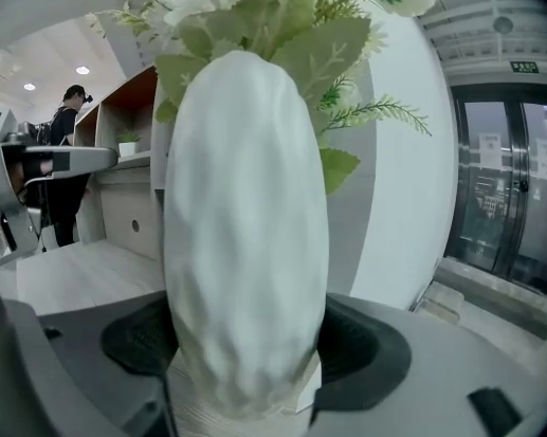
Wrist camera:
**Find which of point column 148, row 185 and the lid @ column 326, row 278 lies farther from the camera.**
This photo doesn't show any lid.

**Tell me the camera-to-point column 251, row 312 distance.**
~0.048 metres

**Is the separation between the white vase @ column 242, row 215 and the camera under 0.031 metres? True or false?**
false

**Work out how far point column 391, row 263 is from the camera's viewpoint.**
~0.393 metres

